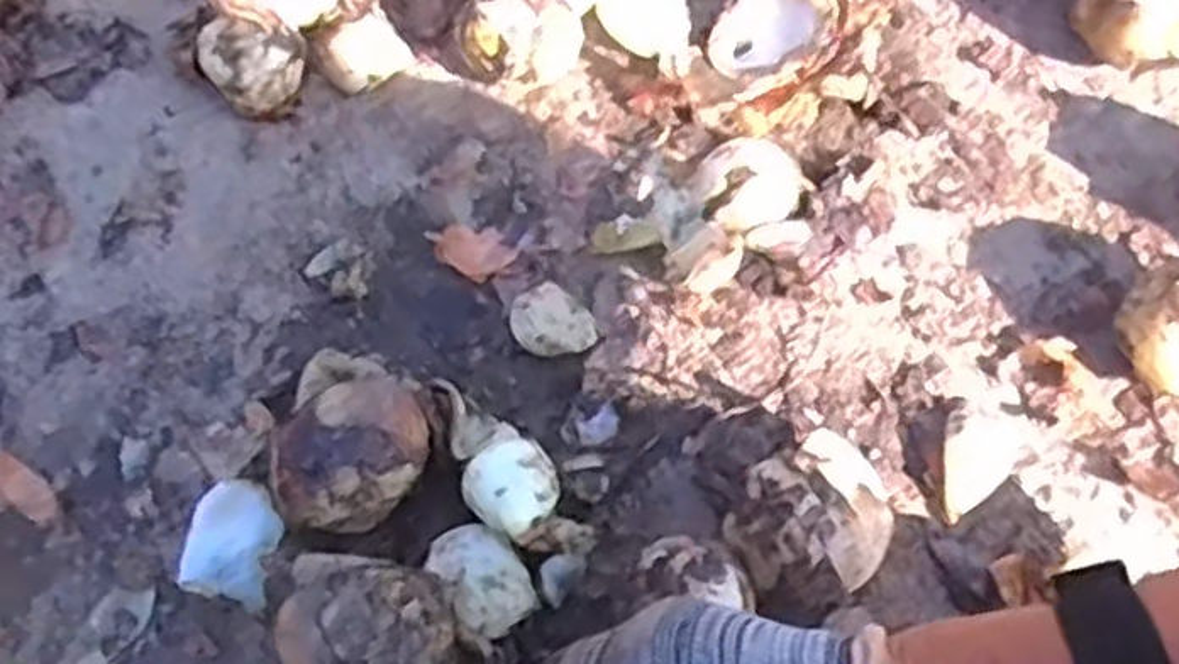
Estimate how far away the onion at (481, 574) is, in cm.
47.0
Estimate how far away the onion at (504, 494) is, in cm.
47.0
